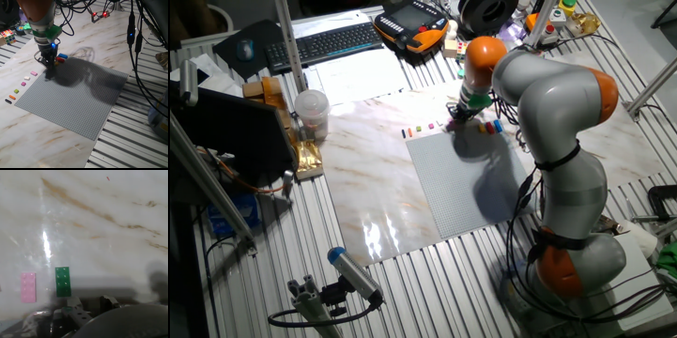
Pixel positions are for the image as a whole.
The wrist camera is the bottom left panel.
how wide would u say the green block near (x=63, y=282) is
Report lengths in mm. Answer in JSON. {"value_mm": 16}
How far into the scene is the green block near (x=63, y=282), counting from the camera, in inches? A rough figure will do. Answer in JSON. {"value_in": 9}
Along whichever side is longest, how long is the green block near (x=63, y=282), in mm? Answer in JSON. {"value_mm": 33}
